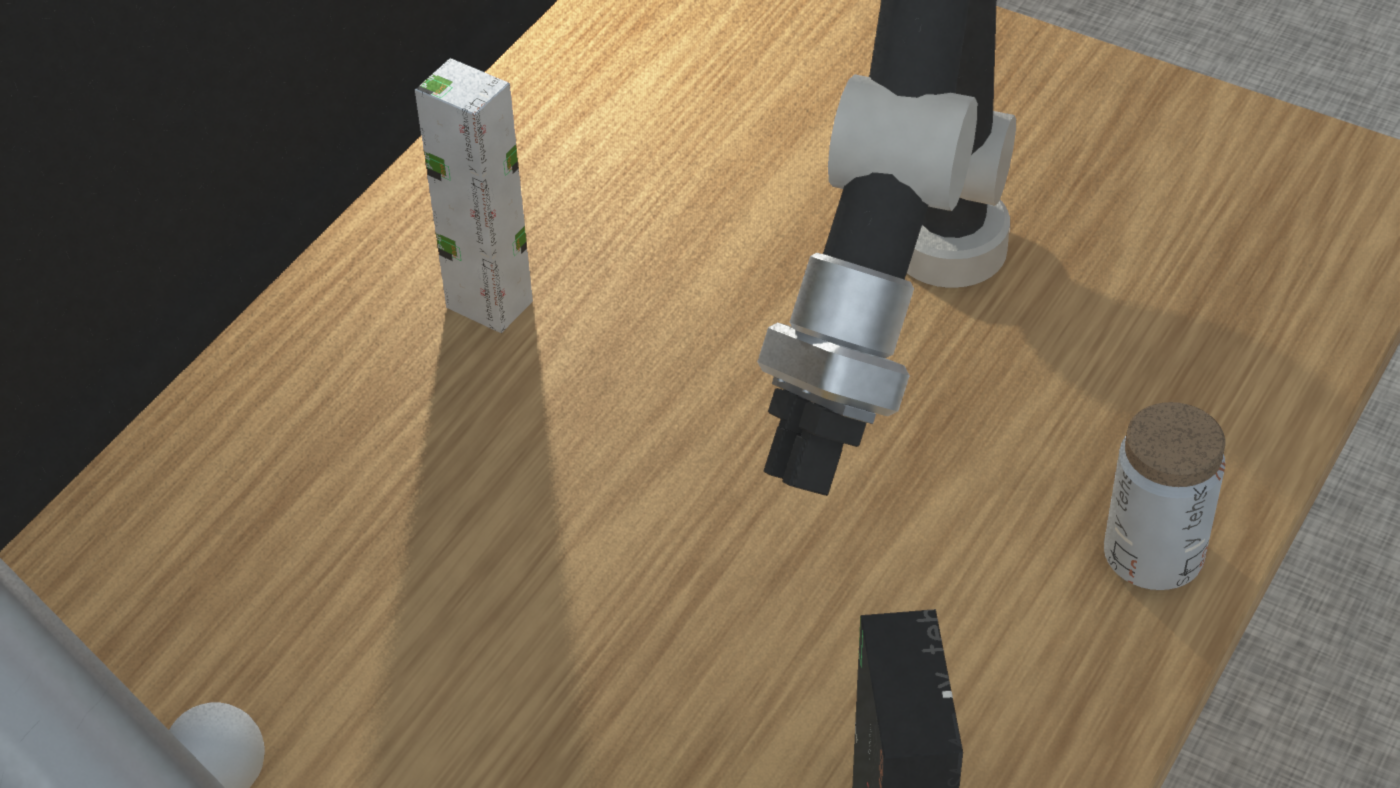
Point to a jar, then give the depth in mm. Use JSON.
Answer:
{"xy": [1165, 496], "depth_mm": 1348}

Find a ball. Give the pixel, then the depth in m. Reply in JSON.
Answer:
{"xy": [223, 742], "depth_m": 1.293}

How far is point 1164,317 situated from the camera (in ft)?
5.173

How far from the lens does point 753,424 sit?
151.8cm

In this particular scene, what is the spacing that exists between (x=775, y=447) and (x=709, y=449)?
0.804ft

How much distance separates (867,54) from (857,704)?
0.685 meters

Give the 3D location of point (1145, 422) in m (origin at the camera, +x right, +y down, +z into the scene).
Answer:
(0.262, 0.017, 1.361)

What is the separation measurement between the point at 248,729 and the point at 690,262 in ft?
1.611

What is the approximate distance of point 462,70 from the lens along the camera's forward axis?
1467 mm

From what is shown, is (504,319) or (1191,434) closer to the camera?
(1191,434)

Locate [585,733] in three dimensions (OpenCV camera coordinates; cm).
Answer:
(-6.7, 19.9, 135.5)

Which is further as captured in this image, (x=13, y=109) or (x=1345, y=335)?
(x=1345, y=335)

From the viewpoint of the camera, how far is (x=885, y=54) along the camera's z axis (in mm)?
1233

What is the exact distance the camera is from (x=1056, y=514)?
1461mm

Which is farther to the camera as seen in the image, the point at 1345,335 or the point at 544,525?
the point at 1345,335

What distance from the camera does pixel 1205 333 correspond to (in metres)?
1.566

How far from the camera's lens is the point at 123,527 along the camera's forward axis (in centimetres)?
147.0

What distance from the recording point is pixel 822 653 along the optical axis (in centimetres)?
139.1

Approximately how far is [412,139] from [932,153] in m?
0.674
